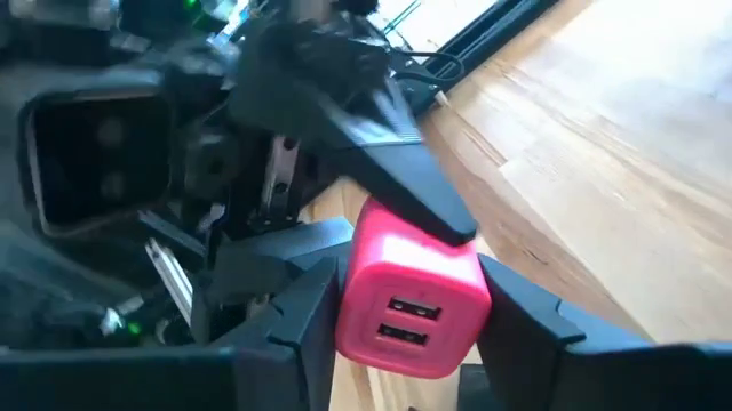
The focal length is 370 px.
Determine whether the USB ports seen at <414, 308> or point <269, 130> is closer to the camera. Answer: the USB ports seen at <414, 308>
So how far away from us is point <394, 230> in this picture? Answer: approx. 0.095 m
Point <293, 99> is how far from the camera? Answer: approx. 0.107 m
